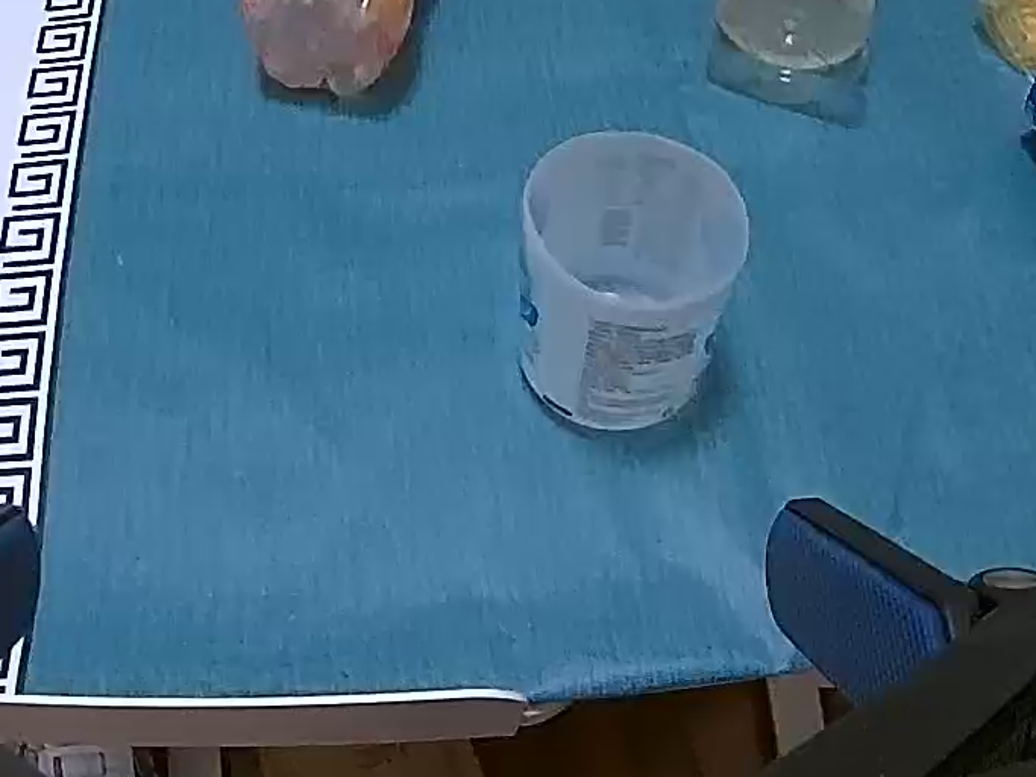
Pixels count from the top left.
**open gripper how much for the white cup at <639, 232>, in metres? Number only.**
0.058

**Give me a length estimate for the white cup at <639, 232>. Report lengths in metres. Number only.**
0.089

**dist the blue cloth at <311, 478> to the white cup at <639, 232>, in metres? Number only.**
0.124

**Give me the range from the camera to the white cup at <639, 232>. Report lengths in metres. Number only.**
0.321

